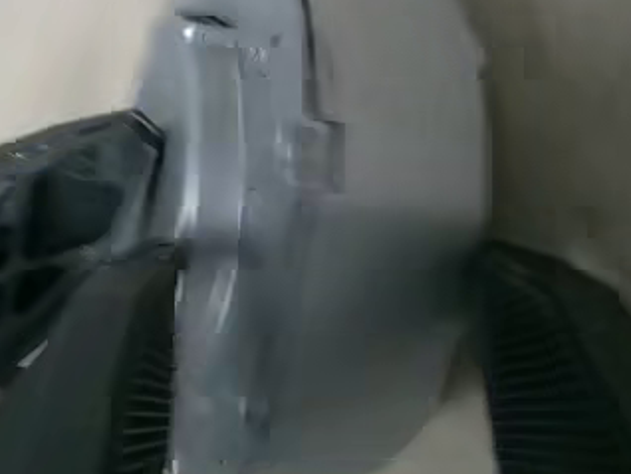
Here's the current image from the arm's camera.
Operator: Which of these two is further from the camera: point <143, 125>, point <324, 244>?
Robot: point <143, 125>
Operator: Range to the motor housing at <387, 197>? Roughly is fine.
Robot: ~90 millimeters
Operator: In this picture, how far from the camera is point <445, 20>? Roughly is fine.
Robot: ~101 millimeters
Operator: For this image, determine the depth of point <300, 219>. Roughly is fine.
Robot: ~89 millimeters
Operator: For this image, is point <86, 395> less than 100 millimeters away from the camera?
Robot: yes
